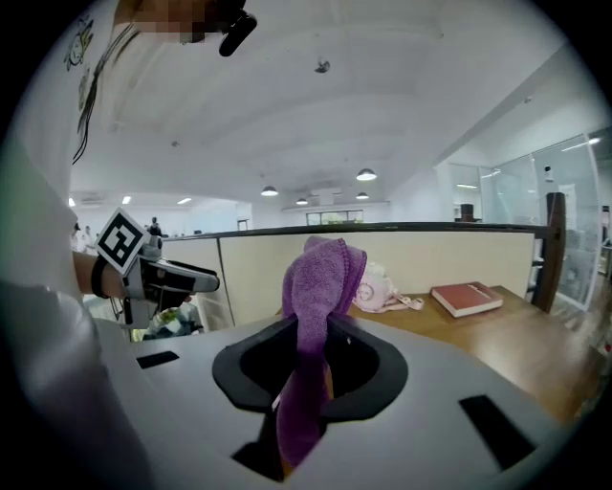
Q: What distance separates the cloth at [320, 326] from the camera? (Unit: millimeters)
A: Estimated at 87 mm.
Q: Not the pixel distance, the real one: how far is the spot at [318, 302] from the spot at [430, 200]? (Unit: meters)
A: It's about 4.12 m.
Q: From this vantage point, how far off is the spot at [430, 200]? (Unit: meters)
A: It's roughly 2.85 m from the lens.
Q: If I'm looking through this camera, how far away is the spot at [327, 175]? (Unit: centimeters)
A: The spot at [327, 175] sits about 554 cm away.
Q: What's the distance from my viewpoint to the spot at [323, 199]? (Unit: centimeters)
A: It's roughly 661 cm from the lens.
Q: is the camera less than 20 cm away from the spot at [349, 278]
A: Yes
